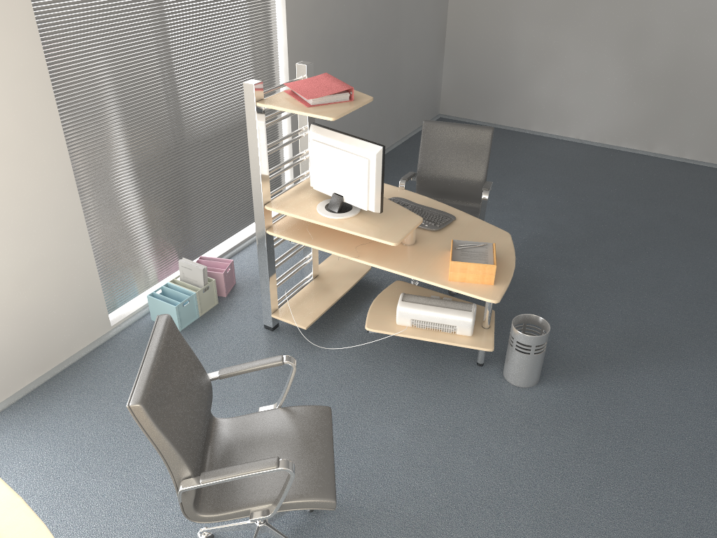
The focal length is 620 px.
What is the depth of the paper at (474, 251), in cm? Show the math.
Opposite edges: (451, 250), (493, 254)
Actual span ≈ 22.0 cm
Span in the image = √((493 - 451)² + (254 - 250)²) = 42 px
Distance from the camera = focal length × actual span / span in the image = 620 × 22.0 / 42 = 324.8 cm
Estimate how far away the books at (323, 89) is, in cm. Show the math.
Opposite edges: (289, 93), (350, 85)
Actual span ≈ 32.4 cm
Span in the image = √((350 - 289)² + (93 - 85)²) = 62 px
Distance from the camera = focal length × actual span / span in the image = 620 × 32.4 / 62 = 324.0 cm
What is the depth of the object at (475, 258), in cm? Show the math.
Opposite edges: (449, 262), (496, 262)
Actual span ≈ 24.2 cm
Span in the image = 496 - 449 = 47 px
Distance from the camera = focal length × actual span / span in the image = 620 × 24.2 / 47 = 319.2 cm
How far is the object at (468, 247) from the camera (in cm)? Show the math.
Opposite edges: (456, 247), (486, 245)
Actual span ≈ 15.9 cm
Span in the image = √((486 - 456)² + (247 - 245)²) = 30 px
Distance from the camera = focal length × actual span / span in the image = 620 × 15.9 / 30 = 328.6 cm
